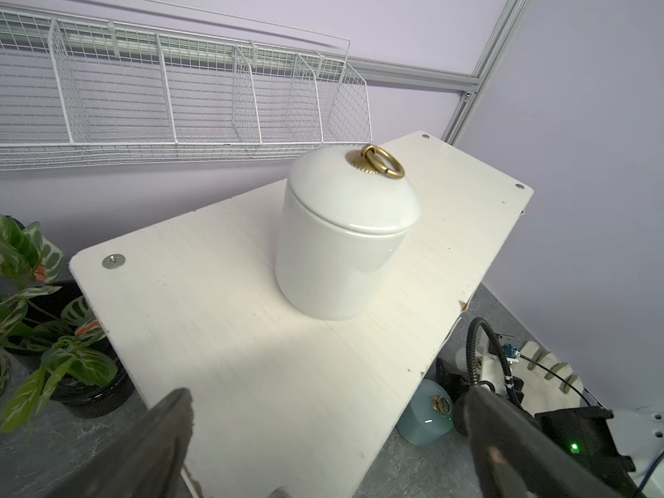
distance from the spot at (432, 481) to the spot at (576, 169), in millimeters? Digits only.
652
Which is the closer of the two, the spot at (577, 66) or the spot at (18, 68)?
spot at (18, 68)
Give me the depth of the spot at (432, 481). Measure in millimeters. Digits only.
447
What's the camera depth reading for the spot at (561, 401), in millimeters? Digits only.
599
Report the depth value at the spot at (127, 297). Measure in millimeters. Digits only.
158
